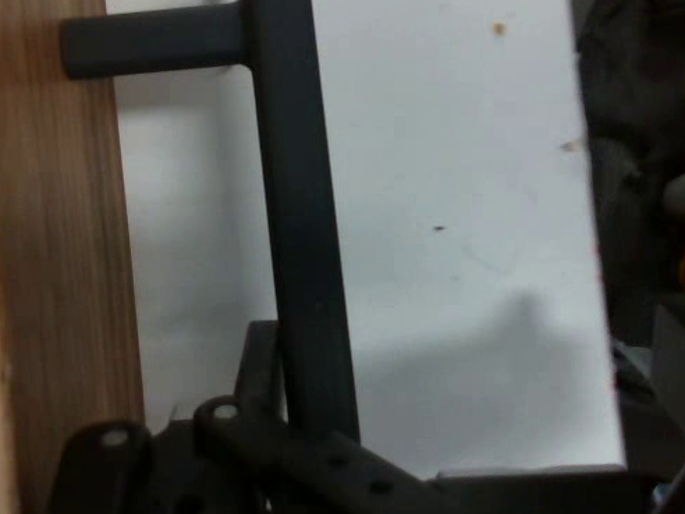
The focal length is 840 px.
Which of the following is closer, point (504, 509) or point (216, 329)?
point (504, 509)

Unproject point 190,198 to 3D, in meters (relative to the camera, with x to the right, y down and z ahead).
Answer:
(-0.050, -0.019, 0.276)

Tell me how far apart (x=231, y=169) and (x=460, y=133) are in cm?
7.8

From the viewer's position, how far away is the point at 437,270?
28.0 centimetres

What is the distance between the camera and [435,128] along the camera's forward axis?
283 mm

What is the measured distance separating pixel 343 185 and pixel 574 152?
79 mm

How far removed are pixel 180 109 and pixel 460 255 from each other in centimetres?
10.5

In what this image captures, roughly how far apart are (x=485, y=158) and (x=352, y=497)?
7.61 inches

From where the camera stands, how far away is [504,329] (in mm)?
281

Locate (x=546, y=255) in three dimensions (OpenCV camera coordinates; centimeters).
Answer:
(6.8, -0.1, 28.3)

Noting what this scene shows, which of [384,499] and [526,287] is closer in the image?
[384,499]

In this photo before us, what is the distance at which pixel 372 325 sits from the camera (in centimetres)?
27.8

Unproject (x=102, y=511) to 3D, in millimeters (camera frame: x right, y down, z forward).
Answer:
(-31, 33, 109)

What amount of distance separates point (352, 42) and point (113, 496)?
20.3cm

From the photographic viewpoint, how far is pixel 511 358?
28.0 cm

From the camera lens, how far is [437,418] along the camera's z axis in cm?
27.7

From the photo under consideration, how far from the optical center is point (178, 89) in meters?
0.279

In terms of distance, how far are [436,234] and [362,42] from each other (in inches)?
2.74

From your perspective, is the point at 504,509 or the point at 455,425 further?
the point at 455,425

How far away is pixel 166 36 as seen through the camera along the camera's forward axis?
0.167 metres

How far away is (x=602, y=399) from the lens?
0.929ft
